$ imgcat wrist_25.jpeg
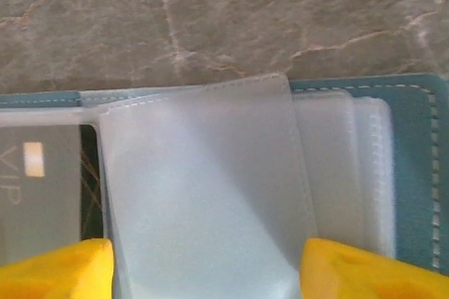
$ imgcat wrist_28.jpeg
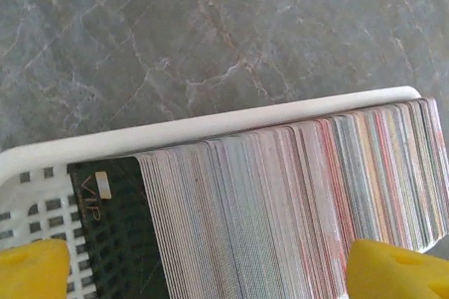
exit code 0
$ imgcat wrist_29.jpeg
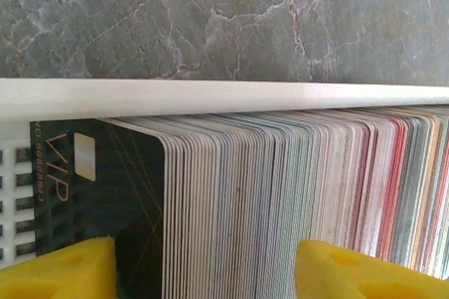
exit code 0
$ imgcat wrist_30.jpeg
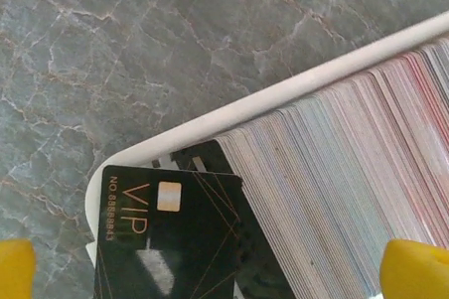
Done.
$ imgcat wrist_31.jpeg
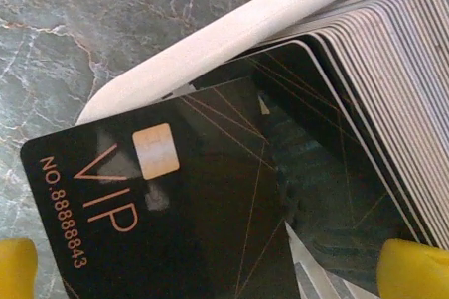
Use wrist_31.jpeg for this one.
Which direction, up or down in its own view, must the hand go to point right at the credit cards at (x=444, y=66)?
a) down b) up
b
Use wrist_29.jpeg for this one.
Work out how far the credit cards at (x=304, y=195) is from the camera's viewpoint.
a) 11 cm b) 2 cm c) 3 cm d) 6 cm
a
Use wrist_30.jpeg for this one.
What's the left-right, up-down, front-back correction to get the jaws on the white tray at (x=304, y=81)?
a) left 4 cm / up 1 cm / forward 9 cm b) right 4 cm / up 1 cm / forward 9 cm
b
